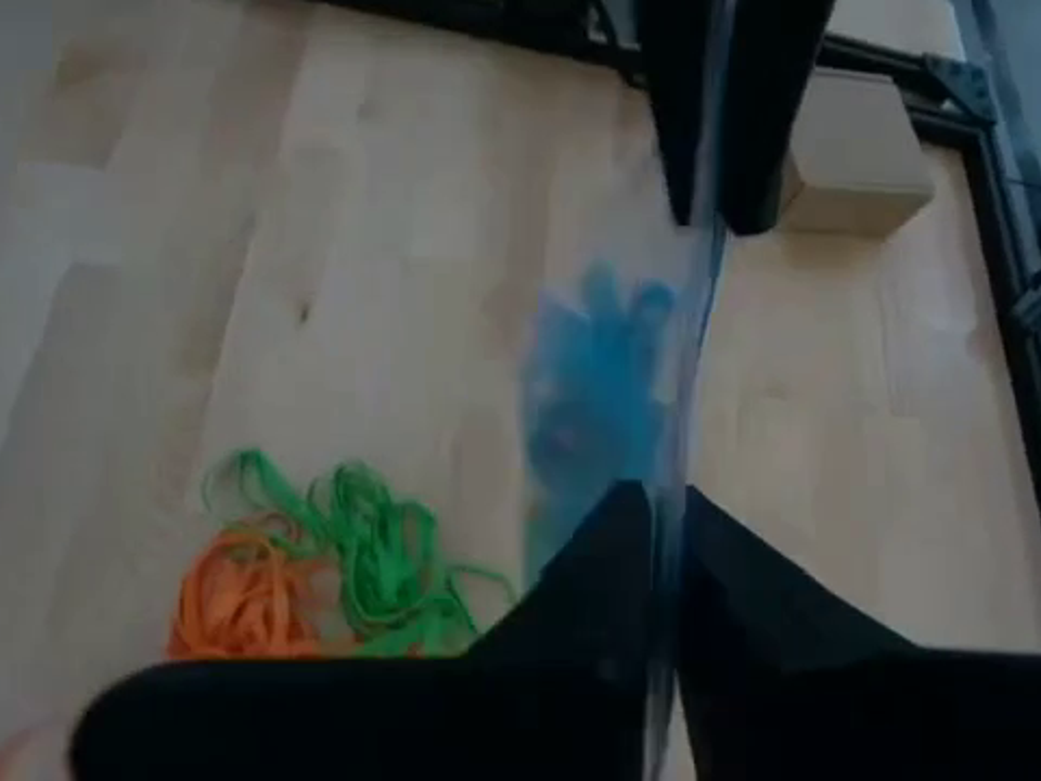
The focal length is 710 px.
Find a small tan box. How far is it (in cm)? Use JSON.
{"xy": [859, 185], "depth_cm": 47.3}
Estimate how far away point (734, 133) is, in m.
0.085
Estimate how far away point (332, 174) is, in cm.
43.7
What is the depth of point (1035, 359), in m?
0.503
